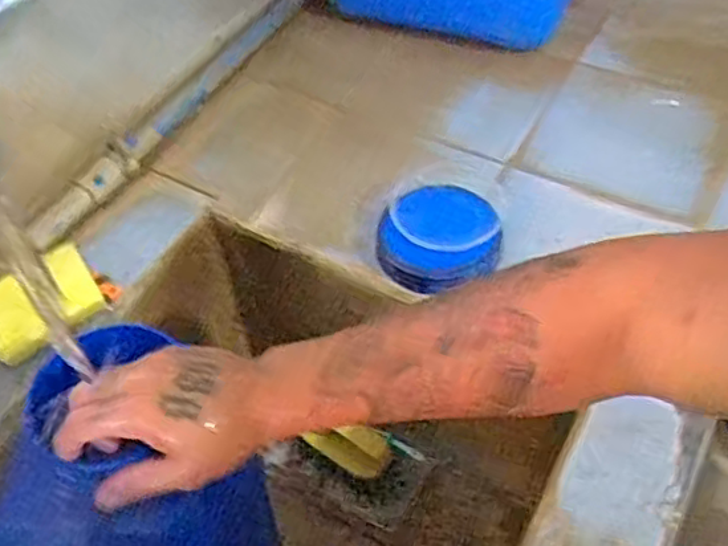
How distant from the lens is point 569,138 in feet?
2.836

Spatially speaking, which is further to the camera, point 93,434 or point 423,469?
point 423,469

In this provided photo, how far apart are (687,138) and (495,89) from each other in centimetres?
21.5

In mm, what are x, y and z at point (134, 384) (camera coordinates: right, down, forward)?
(-143, 70, 465)

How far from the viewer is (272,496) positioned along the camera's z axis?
2.720 feet

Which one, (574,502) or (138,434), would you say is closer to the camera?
(138,434)

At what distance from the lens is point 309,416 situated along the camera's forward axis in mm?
465

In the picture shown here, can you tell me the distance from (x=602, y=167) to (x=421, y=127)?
217mm

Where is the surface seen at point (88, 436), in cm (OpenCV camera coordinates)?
(-17.1, 10.1, 46.3)

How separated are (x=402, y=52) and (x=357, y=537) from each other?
0.561 meters

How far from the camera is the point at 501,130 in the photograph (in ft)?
2.868

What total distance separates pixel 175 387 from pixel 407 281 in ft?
0.978

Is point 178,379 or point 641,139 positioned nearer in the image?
point 178,379

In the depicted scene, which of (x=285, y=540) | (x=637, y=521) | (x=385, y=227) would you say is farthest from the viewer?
(x=285, y=540)

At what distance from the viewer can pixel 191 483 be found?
1.538 feet

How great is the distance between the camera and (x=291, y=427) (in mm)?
468

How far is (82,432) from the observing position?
462 mm

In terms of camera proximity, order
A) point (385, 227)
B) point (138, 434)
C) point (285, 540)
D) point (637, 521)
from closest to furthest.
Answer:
point (138, 434)
point (637, 521)
point (385, 227)
point (285, 540)

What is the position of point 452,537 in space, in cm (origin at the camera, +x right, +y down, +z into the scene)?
(9.8, 29.2, 83.5)

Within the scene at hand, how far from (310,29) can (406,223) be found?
1.164ft

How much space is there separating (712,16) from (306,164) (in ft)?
1.674

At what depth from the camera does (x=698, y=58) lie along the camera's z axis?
2.996 feet

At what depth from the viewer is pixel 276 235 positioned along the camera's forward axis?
0.763 meters
